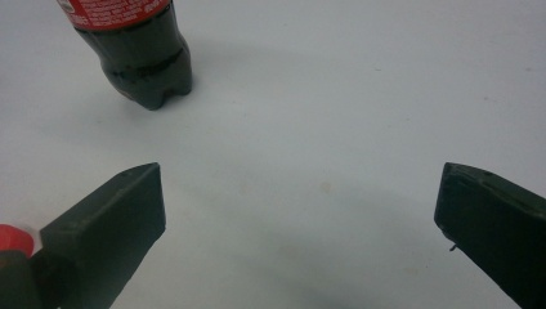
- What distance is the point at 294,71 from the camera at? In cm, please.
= 22.9
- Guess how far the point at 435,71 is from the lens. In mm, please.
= 214
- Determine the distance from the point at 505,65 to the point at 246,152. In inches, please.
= 8.2
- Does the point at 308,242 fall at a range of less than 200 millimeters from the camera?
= yes
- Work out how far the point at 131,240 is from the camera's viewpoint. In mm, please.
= 73
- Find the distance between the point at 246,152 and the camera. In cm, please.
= 18.1
